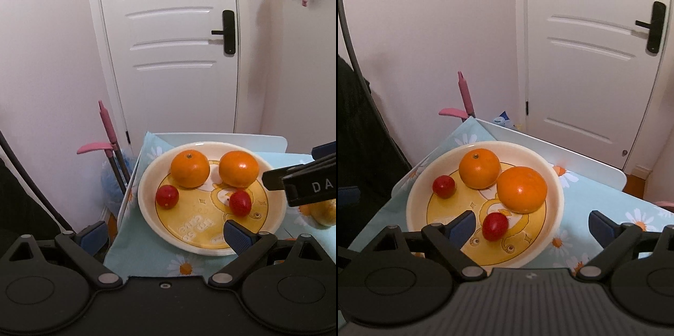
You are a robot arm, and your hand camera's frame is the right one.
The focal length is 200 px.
Q1. How far should the jaws open to grab the small red tomato @ (495, 226)?
A1. 2.9 centimeters

Q2. Say which is more distant from the camera: the plate @ (556, 189) or the small red tomato @ (495, 226).
A2. the plate

Q3. Compare the depth of the pale blue daisy-print tablecloth @ (582, 189) and the white panelled door @ (582, 81). Which is farther?
A3. the white panelled door

